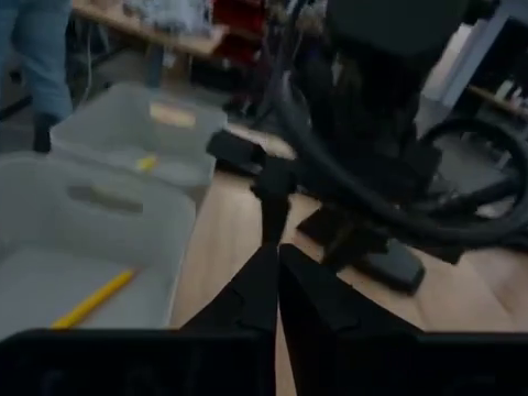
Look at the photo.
To point right at the bin @ (30, 264), I need to shift 17.5 centimetres to the left and 7.9 centimetres down.
The distance from the fingertips to the yellow pencil @ (96, 297) is 19.4 centimetres.
In the gripper's forward direction, the gap from the tips to the bin @ (30, 264) measures 13.4 centimetres.
